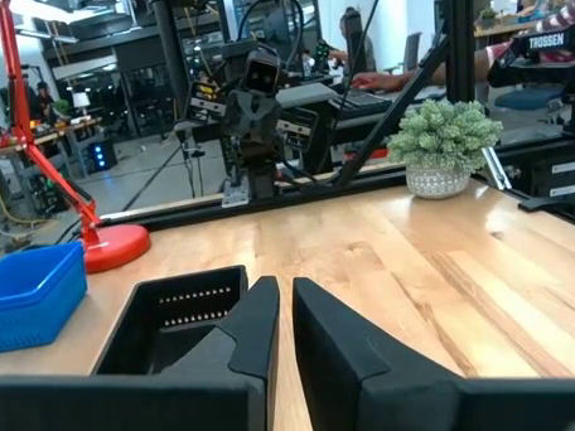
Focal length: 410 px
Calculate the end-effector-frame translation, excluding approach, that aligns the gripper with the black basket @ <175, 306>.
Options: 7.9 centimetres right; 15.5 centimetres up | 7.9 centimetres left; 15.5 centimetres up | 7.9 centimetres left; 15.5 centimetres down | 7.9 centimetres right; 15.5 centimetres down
7.9 centimetres left; 15.5 centimetres down
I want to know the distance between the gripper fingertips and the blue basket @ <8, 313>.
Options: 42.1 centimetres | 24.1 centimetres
42.1 centimetres
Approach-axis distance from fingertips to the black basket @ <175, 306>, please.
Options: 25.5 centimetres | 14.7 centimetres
25.5 centimetres
